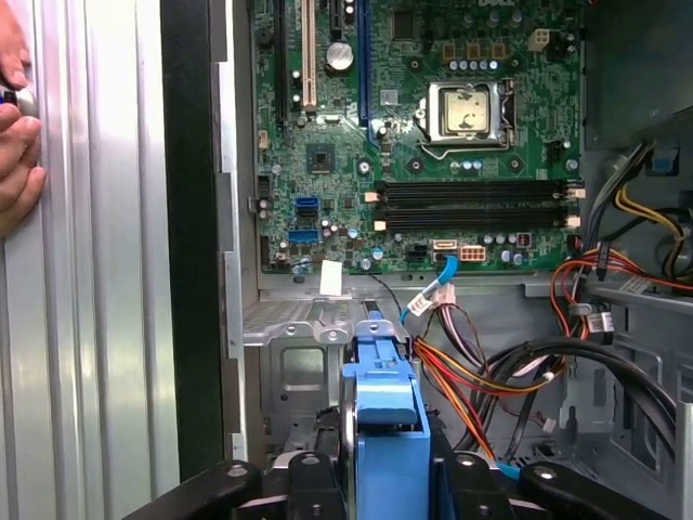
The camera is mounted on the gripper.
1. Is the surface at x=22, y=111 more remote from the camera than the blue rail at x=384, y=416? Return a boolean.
True
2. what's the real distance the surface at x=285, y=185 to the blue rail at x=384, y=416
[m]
0.233 m.
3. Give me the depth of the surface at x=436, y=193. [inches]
12.5 in.
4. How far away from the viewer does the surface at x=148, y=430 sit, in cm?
34.9 cm.
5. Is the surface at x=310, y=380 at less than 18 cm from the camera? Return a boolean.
False
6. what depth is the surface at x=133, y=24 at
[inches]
13.1 in.
